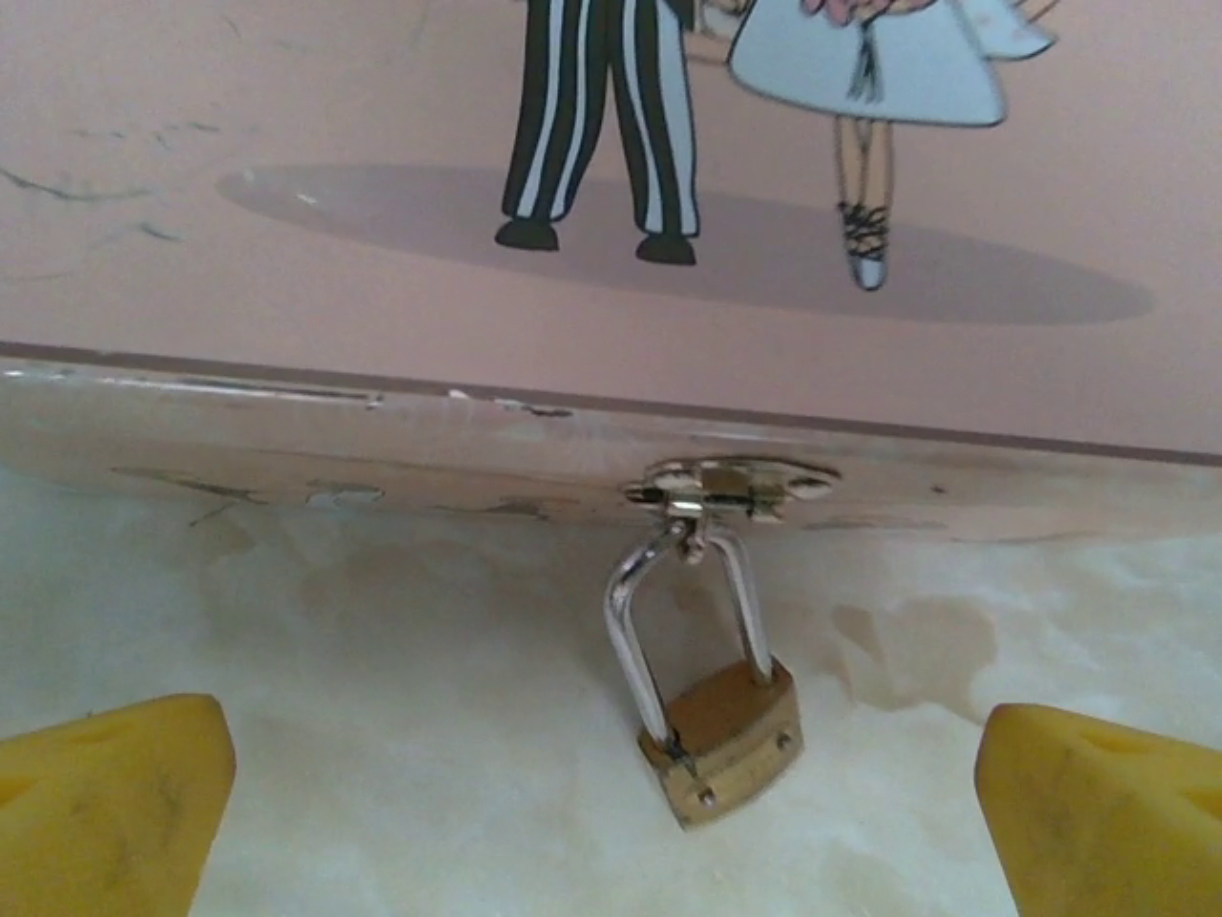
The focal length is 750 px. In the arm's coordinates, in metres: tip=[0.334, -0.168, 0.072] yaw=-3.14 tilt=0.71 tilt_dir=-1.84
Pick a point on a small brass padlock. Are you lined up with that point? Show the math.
Small brass padlock: pixel (724, 742)
Going straight down, the gripper lands at: (537, 700)
Gap right in the image: about 0.029 m
Gap up in the image: about -0.005 m
Image right, in the arm's axes = (cos(yaw), sin(yaw)) = (cos(-3.14), sin(-3.14)) = (-1.000, -0.002)
Image up, in the arm's axes = (-sin(yaw), cos(yaw)) = (0.002, -1.000)
Move = gap right * image right + gap up * image up = 0.029 * (-1.000, -0.002) + (-0.005) * (0.002, -1.000) = (-0.029, 0.005) m
New position = tip + move = (0.334, -0.168) + (-0.029, 0.005) = (0.305, -0.163) m
Length of the move = sqrt((-0.029)^2 + 0.005^2) = 0.029 m
Lined up (within 0.02 m)? 0.029 >= 0.02, so no
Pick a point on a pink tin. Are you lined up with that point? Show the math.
Pink tin: pixel (289, 115)
Going straight down, the gripper lands at: (537, 700)
Gap right in the image: about -0.039 m
Gap up in the image: about 0.064 m
Image right, in the arm's axes = (cos(yaw), sin(yaw)) = (cos(-3.14), sin(-3.14)) = (-1.000, -0.002)
Image up, in the arm's axes = (-sin(yaw), cos(yaw)) = (0.002, -1.000)
Move = gap right * image right + gap up * image up = -0.039 * (-1.000, -0.002) + 0.064 * (0.002, -1.000) = (0.039, -0.064) m
New position = tip + move = (0.334, -0.168) + (0.039, -0.064) = (0.373, -0.232) m
Length of the move = sqrt(0.039^2 + (-0.064)^2) = 0.075 m
Lined up (within 0.02 m)? 0.075 >= 0.02, so no
